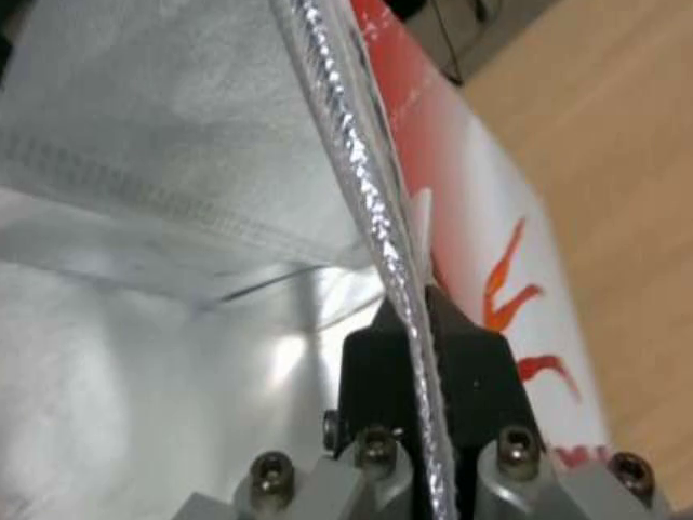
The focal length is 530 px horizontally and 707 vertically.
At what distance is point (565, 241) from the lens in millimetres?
470

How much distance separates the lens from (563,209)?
1.612 feet

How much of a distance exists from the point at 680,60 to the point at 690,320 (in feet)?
0.725

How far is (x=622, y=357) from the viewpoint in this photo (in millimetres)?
386

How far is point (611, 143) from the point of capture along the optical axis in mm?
492

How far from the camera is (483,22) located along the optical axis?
213.4 cm

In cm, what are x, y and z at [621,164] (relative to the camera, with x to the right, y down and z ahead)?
(25.2, -6.5, 47.2)

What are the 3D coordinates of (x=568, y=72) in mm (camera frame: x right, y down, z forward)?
(246, -155, 577)

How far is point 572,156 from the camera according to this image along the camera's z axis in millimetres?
515

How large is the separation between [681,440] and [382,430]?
12.91 inches

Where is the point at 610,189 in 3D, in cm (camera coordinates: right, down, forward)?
(24.0, -4.8, 46.7)

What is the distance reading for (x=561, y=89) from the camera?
0.569 metres

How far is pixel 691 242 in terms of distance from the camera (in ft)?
1.293

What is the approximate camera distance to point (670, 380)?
35.6cm
